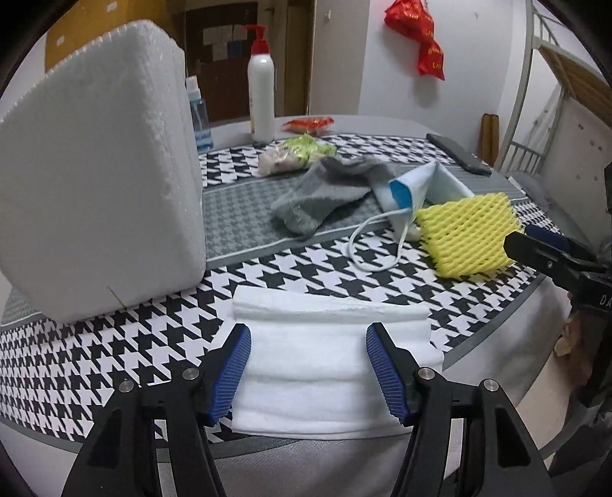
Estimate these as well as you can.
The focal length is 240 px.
Is the folded white towel located at (x=329, y=348) more distant from the camera than 9 cm? Yes.
Which one's further back, the point at (x=208, y=75) or the point at (x=266, y=199)? Reply in plain English. The farther one is the point at (x=208, y=75).
is the camera less than 40 cm away from the point at (x=402, y=276) Yes.
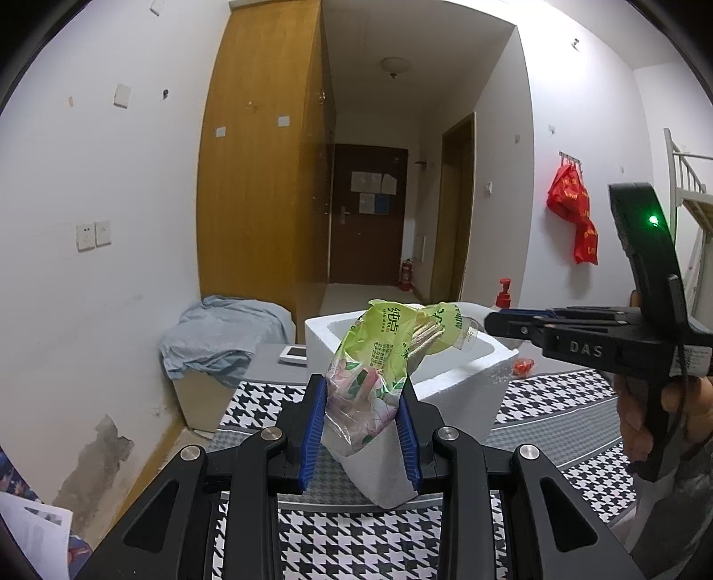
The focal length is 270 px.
Is the white foam box located at (x=464, y=393) more distant from the camera than 42 cm? No.
Which one's further back, the green flowered plastic packet located at (x=379, y=362) or the point at (x=200, y=413)? Reply in plain English. The farther one is the point at (x=200, y=413).
is the camera less than 70 cm away from the point at (x=319, y=107) No.
